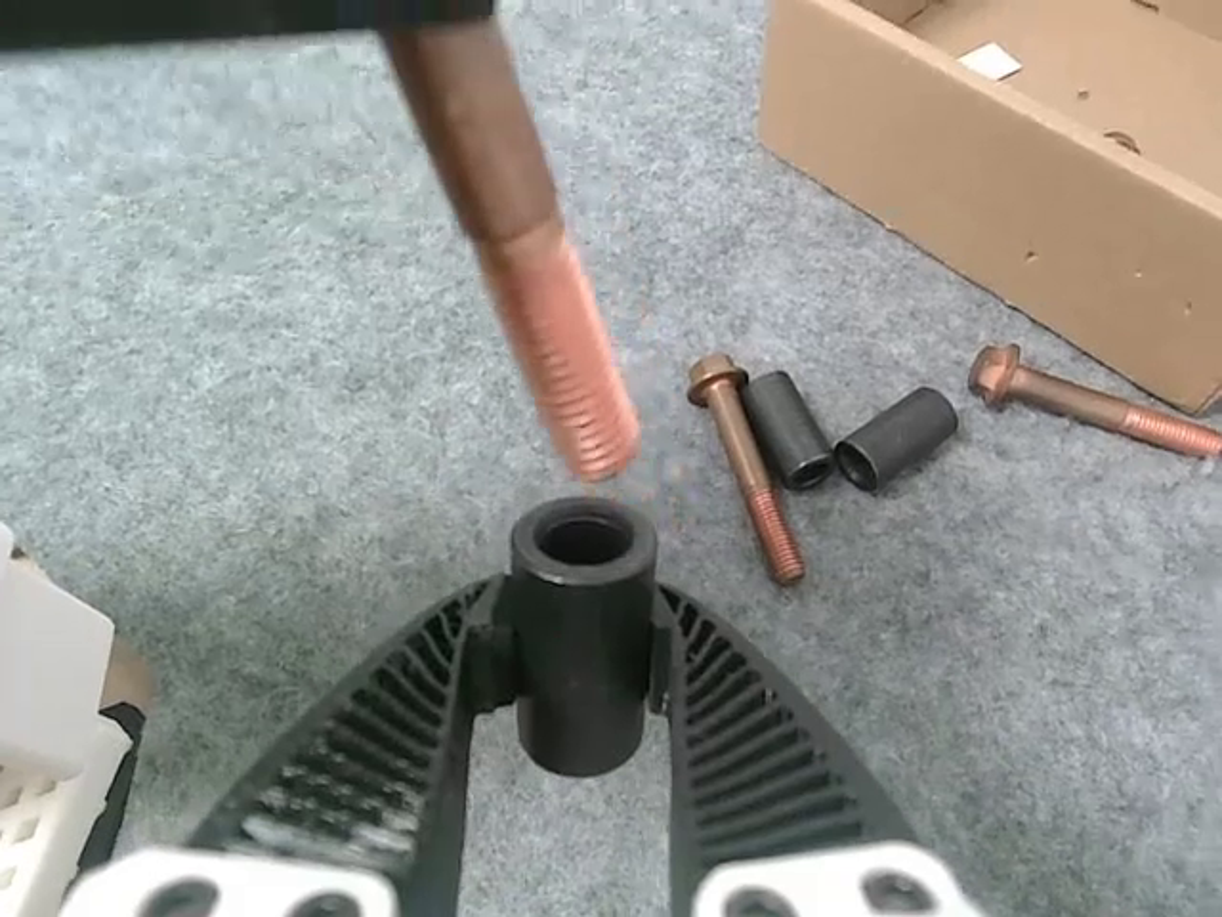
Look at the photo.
width of the black sleeve? (Unit: inches) 0.8
Give me the range from the camera to the black sleeve. (Unit: inches) 4.4
How long is the black sleeve please? (Unit: inches) 1.6
